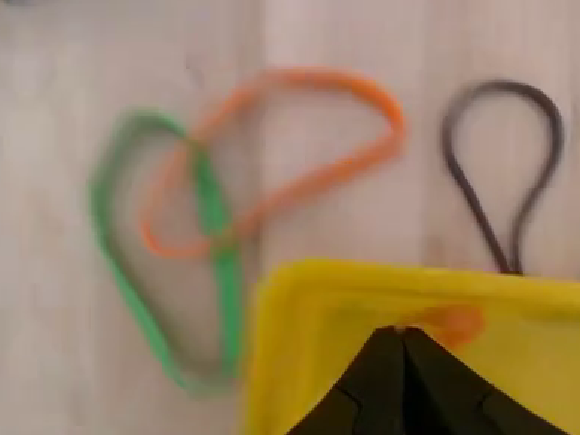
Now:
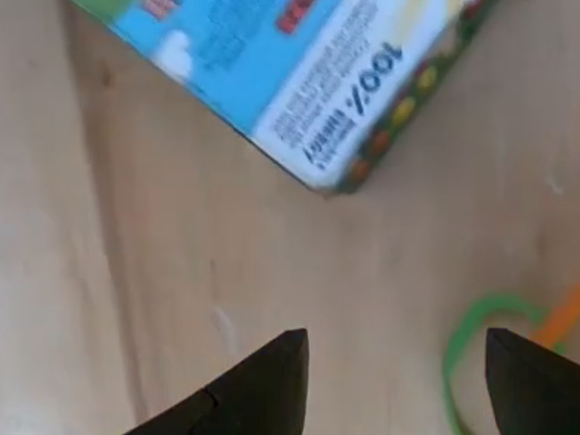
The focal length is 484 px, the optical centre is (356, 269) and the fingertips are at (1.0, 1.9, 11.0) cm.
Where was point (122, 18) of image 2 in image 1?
out of view
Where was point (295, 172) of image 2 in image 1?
out of view
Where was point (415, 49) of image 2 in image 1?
out of view
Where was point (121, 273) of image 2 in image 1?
out of view
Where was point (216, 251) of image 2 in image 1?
out of view
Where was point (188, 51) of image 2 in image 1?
out of view
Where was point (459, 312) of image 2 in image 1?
[112, 125]
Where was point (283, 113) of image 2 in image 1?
out of view
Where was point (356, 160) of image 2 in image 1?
out of view
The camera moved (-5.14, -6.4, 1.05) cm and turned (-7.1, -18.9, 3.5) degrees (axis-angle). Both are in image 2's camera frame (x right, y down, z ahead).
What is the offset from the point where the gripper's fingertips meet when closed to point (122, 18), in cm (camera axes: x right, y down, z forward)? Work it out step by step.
In image 1: out of view, so can't triangulate
Depth ≈ 9.7 cm
Right of the camera = (x - centre x) × depth / focal length = (122 - 356) × 9.7 / 484 = -4.7 cm
Down from the camera = (y - centre y) × depth / focal length = (18 - 269) × 9.7 / 484 = -5.0 cm
From the fingertips = (right, down, depth) - fingertips = (-4.7, -5.0, 9.7) - (1.0, 1.9, 11.0) = (-5.7, -6.9, -1.3) cm
If I closed now, would that point be between the fingertips? no
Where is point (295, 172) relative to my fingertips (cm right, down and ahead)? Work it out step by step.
In image 1: out of view, so can't triangulate
Depth ≈ 9.8 cm
Right of the camera = (x - centre x) × depth / focal length = (295 - 356) × 9.8 / 484 = -1.2 cm
Down from the camera = (y - centre y) × depth / focal length = (172 - 269) × 9.8 / 484 = -2.0 cm
From the fingertips = (right, down, depth) - fingertips = (-1.2, -2.0, 9.8) - (1.0, 1.9, 11.0) = (-2.2, -3.9, -1.2) cm
If I closed now, would that point be between the fingertips? no
